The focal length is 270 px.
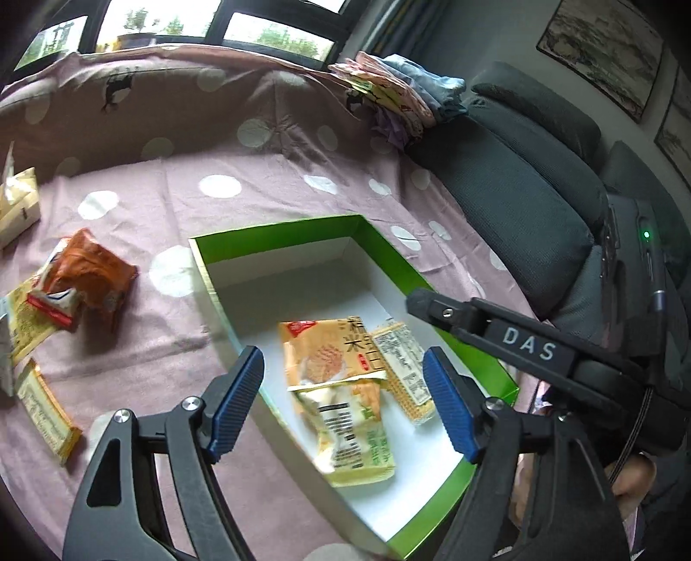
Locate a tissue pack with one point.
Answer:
(17, 207)

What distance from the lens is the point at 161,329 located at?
190 mm

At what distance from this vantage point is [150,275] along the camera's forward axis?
0.712 ft

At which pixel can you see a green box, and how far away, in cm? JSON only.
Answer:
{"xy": [388, 255], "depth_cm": 29.6}

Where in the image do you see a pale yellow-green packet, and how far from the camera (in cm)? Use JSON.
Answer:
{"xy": [354, 439], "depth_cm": 16.3}

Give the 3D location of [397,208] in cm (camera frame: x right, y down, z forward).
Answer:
(11.4, -16.6, 57.1)

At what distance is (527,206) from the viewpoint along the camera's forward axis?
1.998ft

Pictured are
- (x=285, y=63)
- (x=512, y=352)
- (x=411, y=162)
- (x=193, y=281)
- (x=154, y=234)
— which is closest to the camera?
(x=512, y=352)

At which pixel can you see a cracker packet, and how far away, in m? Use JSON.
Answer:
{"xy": [401, 367], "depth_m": 0.246}

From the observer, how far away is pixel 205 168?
0.375m

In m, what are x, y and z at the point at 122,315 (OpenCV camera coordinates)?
(-0.206, 0.031, 0.177)

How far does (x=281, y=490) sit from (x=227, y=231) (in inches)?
8.24

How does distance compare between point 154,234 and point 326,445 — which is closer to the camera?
point 326,445

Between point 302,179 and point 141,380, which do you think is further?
point 302,179

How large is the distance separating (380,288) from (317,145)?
15.69 inches

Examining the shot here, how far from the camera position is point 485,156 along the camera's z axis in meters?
0.675

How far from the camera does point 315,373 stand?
0.200m

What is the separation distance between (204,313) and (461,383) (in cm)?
20.2

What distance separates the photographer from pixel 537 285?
1.910 feet

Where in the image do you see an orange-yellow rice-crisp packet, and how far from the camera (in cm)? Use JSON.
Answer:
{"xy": [328, 350], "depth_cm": 21.8}

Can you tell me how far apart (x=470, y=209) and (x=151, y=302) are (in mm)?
732

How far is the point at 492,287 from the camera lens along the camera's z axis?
1.794 feet

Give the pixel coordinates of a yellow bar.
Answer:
[47,414]
